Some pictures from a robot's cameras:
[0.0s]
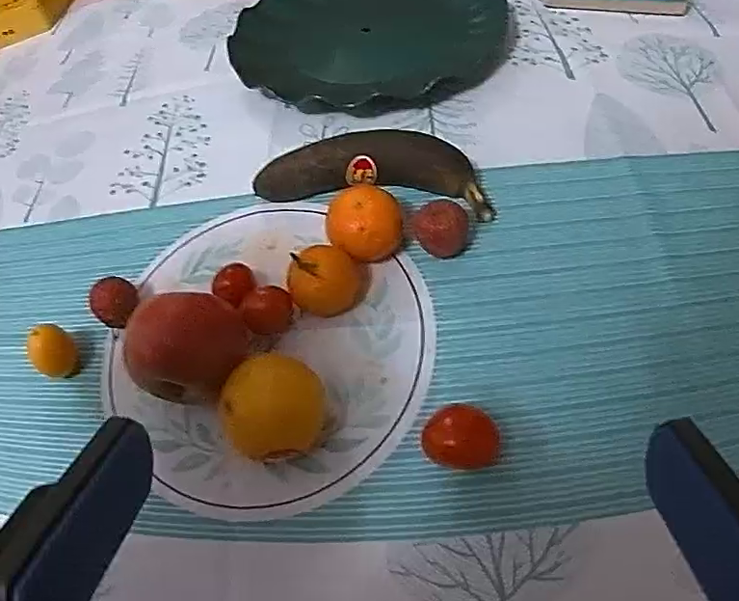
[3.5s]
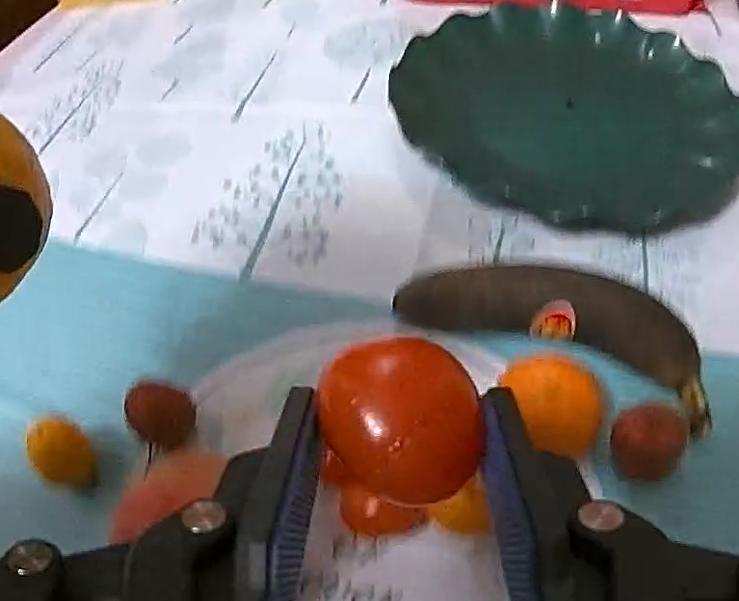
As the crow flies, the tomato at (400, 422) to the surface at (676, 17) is 0.517 m.
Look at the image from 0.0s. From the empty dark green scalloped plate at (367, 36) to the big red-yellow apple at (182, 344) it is 0.326 m.
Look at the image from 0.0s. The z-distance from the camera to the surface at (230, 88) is 0.471 m.
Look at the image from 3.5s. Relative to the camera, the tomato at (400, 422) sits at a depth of 0.105 m.
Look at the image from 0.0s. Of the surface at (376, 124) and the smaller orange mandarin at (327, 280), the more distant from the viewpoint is the surface at (376, 124).
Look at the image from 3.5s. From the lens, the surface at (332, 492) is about 0.235 m away.
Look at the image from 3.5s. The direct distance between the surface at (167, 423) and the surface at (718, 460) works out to 0.240 m.
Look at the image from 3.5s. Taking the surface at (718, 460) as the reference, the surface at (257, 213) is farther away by 0.117 m.
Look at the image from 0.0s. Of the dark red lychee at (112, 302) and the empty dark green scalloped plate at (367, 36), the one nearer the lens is the dark red lychee.
